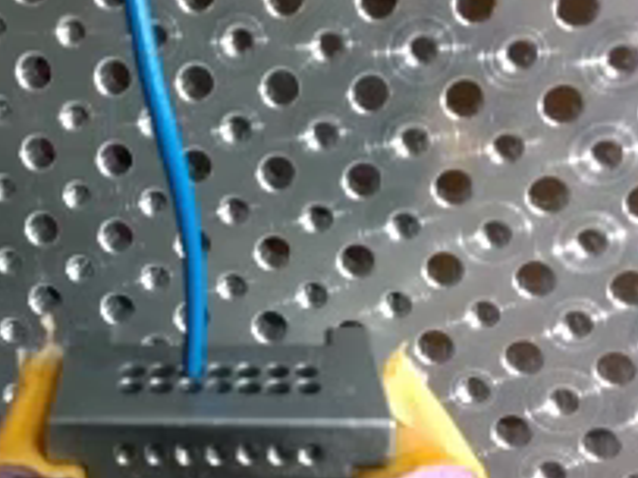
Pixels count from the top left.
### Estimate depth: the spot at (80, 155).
9.0 in

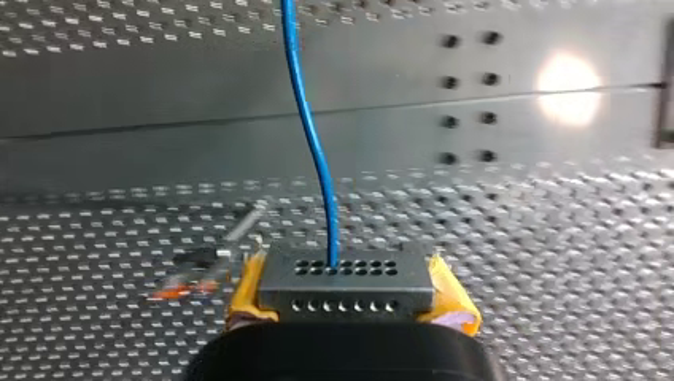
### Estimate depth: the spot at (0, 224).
17.1 in

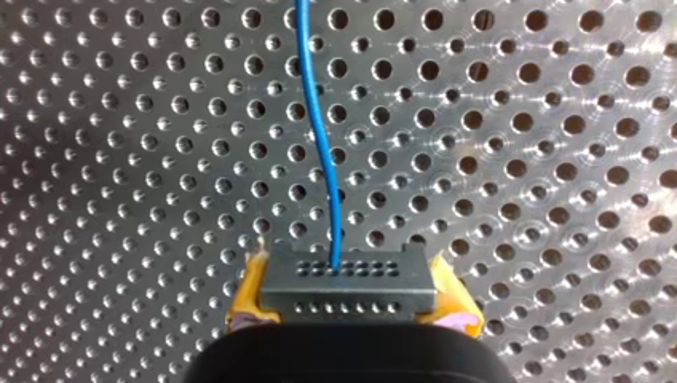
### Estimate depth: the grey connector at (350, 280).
4.6 in

